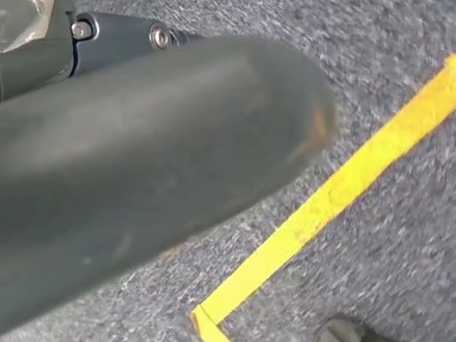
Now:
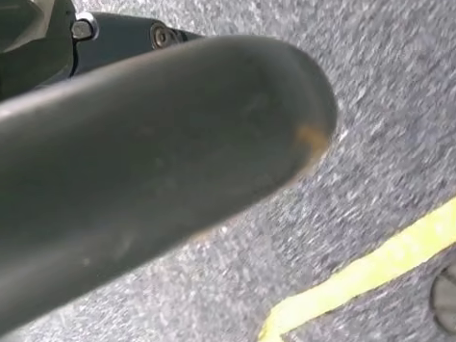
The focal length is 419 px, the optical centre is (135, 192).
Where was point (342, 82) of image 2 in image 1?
hidden
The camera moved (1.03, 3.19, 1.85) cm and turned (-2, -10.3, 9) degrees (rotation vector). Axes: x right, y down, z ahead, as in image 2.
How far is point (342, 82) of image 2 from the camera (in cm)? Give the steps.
In image 1: hidden, so can't triangulate
Depth by eye ~ 42.4 cm
